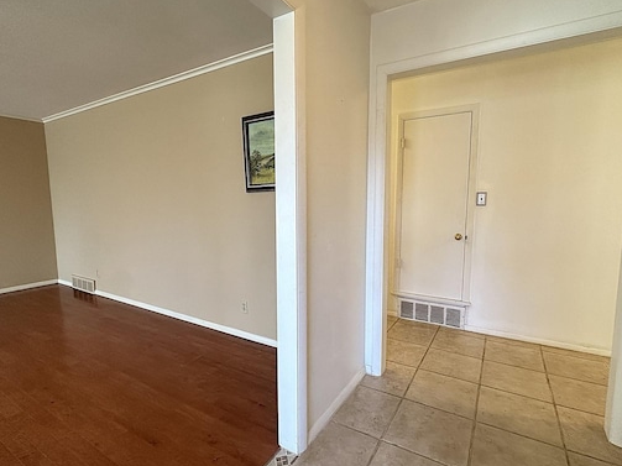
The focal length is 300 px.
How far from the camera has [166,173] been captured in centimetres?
335

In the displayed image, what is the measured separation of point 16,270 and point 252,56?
494cm

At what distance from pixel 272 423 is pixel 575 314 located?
266cm

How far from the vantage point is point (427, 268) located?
3.18m

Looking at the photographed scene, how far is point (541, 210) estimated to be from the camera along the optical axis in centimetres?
261

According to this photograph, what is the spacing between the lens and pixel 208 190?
3.03 m

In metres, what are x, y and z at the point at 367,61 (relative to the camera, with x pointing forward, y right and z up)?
(2.05, 0.39, 1.18)

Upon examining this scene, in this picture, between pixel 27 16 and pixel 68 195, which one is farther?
pixel 68 195

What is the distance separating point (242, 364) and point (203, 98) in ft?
8.24

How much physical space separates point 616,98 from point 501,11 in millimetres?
1460

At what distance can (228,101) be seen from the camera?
2.79 metres

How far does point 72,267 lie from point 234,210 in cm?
369

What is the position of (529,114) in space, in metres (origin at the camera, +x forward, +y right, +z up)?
(2.58, 1.92, 1.04)

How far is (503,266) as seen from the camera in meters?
2.81

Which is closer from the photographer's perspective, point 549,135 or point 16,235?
point 549,135

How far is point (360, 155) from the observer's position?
6.68 feet

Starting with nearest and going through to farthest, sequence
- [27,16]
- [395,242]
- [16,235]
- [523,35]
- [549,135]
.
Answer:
[523,35] < [27,16] < [549,135] < [395,242] < [16,235]

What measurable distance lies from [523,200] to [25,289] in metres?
6.76

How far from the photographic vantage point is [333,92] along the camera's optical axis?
5.53 feet

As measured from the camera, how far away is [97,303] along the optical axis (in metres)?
4.05

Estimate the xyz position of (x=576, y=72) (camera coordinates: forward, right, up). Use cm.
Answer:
(238, 215, 130)

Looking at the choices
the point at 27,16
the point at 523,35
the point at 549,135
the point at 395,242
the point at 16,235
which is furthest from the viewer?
the point at 16,235

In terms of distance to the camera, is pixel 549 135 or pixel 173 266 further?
pixel 173 266
